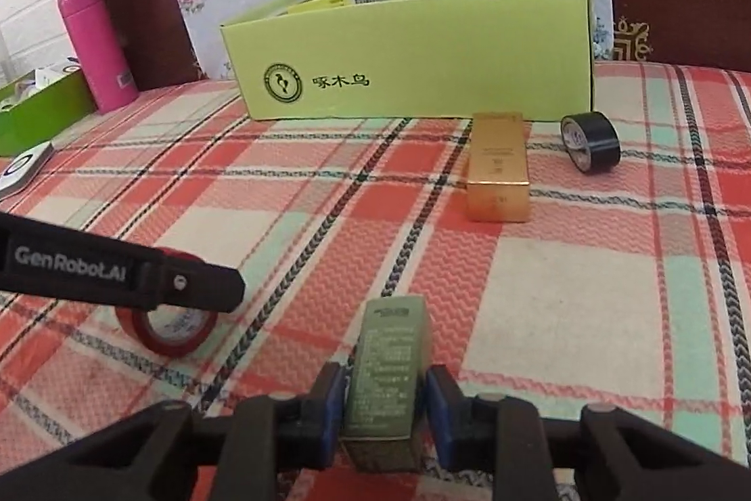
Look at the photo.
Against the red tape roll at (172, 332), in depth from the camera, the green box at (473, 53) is farther.
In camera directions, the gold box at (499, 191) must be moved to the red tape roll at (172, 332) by 0.149 meters left, 0.064 meters down and 0.034 meters back.
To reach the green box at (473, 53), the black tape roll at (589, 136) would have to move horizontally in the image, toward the left.
